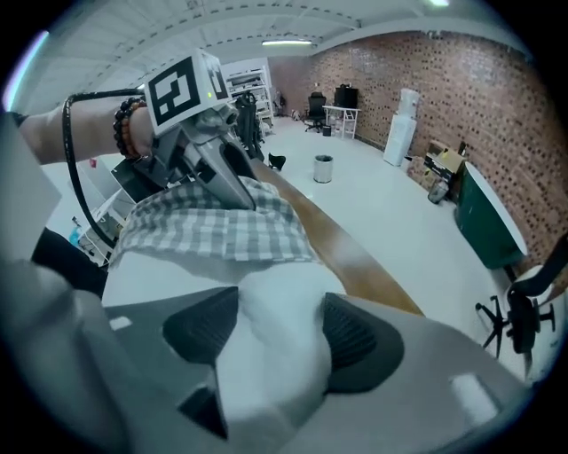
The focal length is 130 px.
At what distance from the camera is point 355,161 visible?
2039 mm

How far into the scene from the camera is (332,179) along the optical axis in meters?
1.751

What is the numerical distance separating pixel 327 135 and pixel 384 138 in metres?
1.451

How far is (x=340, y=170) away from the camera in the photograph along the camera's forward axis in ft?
6.186

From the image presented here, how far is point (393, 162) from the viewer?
184.6cm

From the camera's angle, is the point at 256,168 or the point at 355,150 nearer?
the point at 256,168

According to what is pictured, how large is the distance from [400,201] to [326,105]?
11.668 ft

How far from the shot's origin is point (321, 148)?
8.271 feet

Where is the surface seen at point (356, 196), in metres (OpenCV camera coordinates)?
(0.883, -0.315, 1.474)

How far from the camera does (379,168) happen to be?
1.863 meters

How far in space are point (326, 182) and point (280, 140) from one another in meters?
2.214

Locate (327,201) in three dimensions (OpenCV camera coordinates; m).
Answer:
(0.504, -0.238, 1.469)

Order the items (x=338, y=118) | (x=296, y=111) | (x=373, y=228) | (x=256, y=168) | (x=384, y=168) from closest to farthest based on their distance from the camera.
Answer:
(x=256, y=168), (x=373, y=228), (x=384, y=168), (x=338, y=118), (x=296, y=111)

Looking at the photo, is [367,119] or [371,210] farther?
[367,119]

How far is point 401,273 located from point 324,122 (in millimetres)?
4026

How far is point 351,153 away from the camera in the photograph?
2264 millimetres

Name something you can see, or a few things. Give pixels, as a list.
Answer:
- pillow (275, 373)
